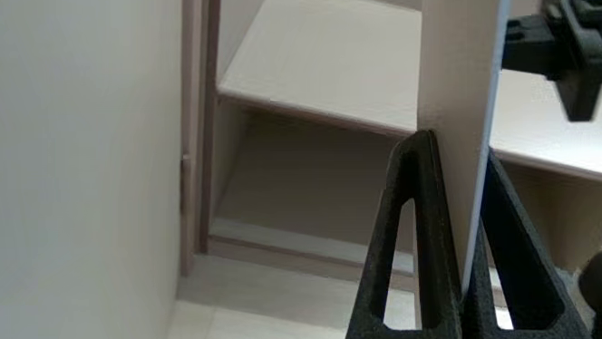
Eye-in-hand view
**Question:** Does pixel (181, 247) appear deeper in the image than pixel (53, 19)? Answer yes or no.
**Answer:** Yes

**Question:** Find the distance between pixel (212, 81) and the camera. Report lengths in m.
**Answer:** 0.970

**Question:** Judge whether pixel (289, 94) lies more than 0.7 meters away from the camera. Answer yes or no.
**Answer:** Yes

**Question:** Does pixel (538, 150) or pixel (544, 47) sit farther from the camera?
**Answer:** pixel (538, 150)

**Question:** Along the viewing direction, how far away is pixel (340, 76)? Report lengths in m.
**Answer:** 1.041

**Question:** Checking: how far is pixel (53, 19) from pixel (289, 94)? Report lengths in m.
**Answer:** 0.592

